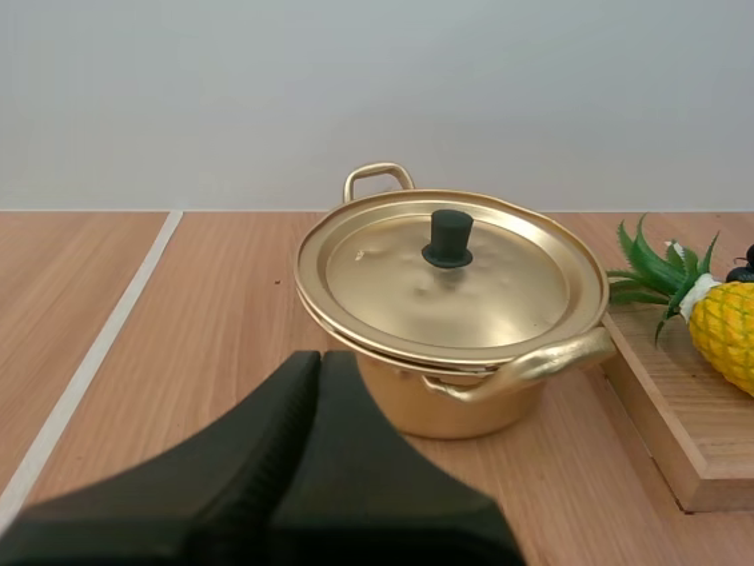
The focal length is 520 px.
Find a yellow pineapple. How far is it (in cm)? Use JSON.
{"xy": [743, 333], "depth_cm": 27.4}
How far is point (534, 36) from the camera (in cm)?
42.2
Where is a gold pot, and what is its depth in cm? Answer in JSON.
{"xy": [457, 313], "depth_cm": 25.1}
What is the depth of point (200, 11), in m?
0.399
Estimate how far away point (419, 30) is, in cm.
41.5
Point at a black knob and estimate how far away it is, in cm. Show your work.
Location: (447, 239)
Edge pixels: (446, 269), (448, 210)
Apparent size = sqrt((448 - 446)^2 + (269 - 210)^2) = 59 px
Physical size ≈ 3.2 cm
Distance from the camera = focal length * physical size / apparent size = 520 * 3.2 / 59 = 28.2 cm
